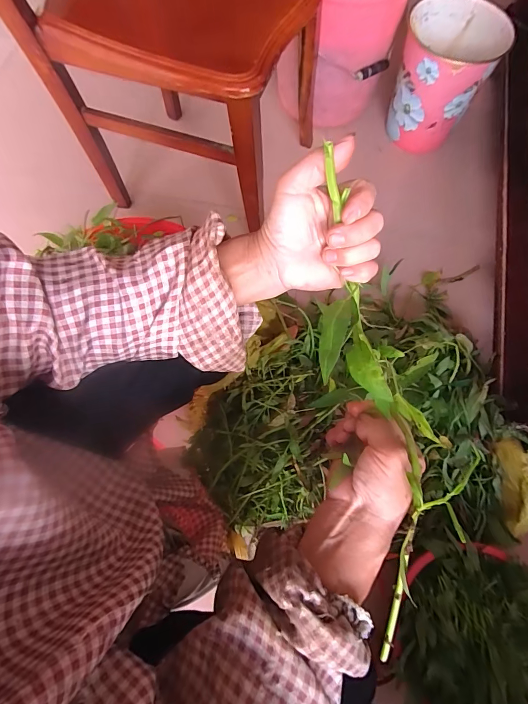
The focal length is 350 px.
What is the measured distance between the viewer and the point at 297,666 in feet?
0.690

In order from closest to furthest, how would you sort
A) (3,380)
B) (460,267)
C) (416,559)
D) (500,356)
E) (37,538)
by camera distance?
(37,538)
(3,380)
(416,559)
(500,356)
(460,267)

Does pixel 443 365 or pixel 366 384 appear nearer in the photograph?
pixel 366 384

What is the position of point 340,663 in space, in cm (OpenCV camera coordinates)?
(4.7, 18.8, 20.7)

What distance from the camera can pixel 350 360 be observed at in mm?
289

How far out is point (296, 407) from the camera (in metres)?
0.634

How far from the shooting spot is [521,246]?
0.837 m

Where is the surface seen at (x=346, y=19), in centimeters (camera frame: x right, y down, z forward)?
(17.6, -70.0, 76.5)

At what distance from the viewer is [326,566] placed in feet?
0.801

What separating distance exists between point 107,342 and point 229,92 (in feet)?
1.395

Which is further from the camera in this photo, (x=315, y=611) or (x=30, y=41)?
(x=30, y=41)

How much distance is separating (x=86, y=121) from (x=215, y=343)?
0.679 meters

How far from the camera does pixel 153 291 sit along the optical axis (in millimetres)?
278

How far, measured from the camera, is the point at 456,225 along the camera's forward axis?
3.004 feet

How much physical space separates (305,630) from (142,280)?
0.259 meters

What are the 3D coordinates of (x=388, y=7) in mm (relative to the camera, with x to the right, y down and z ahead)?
(263, -722, 760)

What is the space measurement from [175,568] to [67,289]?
0.297 metres

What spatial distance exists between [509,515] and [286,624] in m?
0.538

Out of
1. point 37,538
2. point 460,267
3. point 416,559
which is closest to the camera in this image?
point 37,538

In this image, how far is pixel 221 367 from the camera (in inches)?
12.69

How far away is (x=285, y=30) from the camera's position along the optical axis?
52.1 cm

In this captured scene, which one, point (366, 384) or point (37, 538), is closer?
point (37, 538)

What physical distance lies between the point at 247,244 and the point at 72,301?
0.469 ft
